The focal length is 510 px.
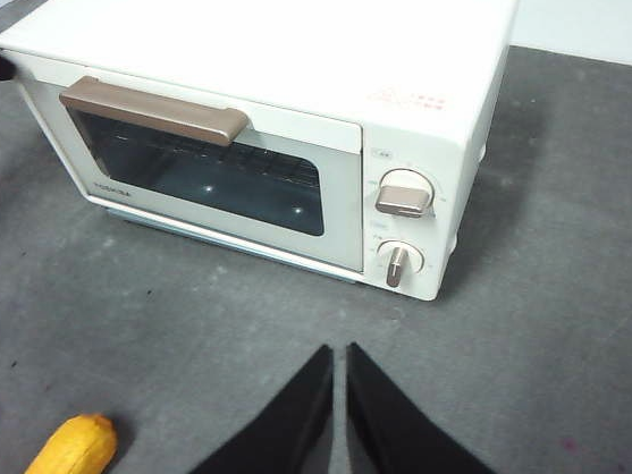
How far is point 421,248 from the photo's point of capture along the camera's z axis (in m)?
0.379

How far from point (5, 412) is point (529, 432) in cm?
41.3

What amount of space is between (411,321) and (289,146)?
0.198 meters

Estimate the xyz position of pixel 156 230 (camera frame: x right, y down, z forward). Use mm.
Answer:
(-165, -6, 536)

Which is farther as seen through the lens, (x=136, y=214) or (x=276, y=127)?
(x=136, y=214)

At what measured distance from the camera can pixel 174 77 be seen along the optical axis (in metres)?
0.348

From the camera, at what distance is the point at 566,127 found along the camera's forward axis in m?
0.596

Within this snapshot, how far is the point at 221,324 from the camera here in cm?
45.9

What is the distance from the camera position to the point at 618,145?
57.0 cm

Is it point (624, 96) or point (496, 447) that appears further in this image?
point (624, 96)

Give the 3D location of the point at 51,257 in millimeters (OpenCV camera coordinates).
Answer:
(-262, 21, 521)

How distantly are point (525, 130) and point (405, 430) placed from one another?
0.588 m

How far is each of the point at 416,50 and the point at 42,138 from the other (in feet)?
1.639

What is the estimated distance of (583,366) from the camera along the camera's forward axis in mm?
411

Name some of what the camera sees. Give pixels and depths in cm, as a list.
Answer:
- oven [272,34]: 37.5 cm
- corn [68,460]: 35.7 cm

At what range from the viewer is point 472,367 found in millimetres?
419

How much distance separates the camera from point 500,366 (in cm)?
41.7

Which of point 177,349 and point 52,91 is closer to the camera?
point 52,91
